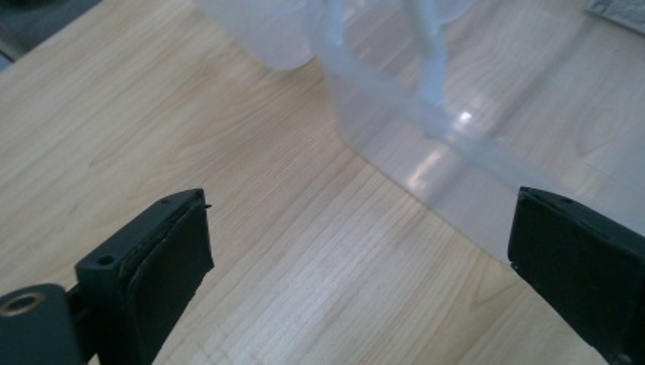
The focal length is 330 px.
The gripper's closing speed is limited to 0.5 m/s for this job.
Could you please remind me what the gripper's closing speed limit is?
0.5 m/s
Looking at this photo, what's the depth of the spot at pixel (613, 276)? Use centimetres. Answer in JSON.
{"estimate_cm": 6.6}
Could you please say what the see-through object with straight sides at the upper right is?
It appears to be a clear plastic bin or box.
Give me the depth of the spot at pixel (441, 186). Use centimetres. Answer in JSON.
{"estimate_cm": 22.8}
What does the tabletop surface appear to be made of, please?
Wood or wood-look laminate
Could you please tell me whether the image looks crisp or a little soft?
A little soft
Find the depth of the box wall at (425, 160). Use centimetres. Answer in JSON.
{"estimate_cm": 23.7}
